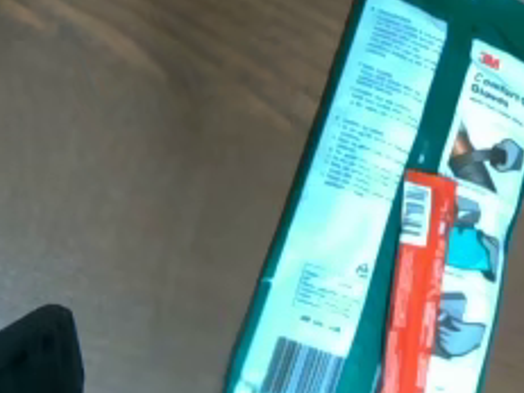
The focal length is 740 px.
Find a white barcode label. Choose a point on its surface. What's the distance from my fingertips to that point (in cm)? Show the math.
Where the fingertips would meet: pixel (361, 349), depth ~ 9.5 cm
White barcode label: pixel (305, 369), depth ~ 36.7 cm
Forward = object depth - fingertip depth = 36.7 - 9.5 = 27.2 cm
Right of the fingertips ~ -3.1 cm
Down from the fingertips ~ 10.7 cm
Total distance = sqrt(forward**2 + right**2 + down**2) = sqrt(27.2**2 + (-3.1)**2 + 10.7**2) = 29.4 cm
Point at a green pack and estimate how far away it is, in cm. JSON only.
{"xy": [445, 64], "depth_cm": 43.1}
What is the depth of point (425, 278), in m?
0.39
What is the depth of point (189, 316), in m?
0.36
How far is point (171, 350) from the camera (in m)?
0.36
